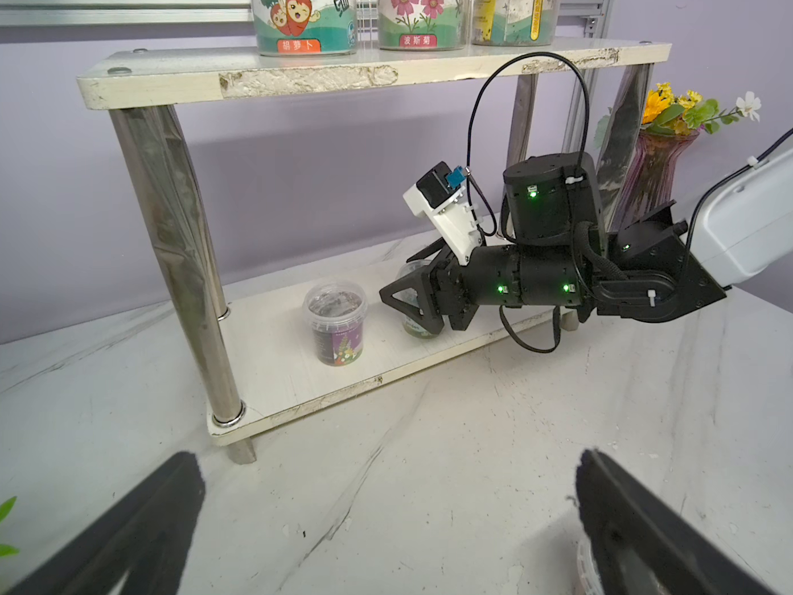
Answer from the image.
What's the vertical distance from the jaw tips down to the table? 11.1 inches
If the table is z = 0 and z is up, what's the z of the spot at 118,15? 14.8 inches
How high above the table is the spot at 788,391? 0.0 inches
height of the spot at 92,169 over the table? 8.0 inches
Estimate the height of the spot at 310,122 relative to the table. 8.9 inches
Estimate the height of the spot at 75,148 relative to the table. 9.1 inches
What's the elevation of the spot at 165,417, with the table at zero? 0.0 inches
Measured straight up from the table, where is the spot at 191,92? 13.3 inches
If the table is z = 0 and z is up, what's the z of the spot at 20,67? 12.9 inches
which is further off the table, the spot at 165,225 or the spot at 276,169 the spot at 165,225
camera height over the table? 14.7 inches
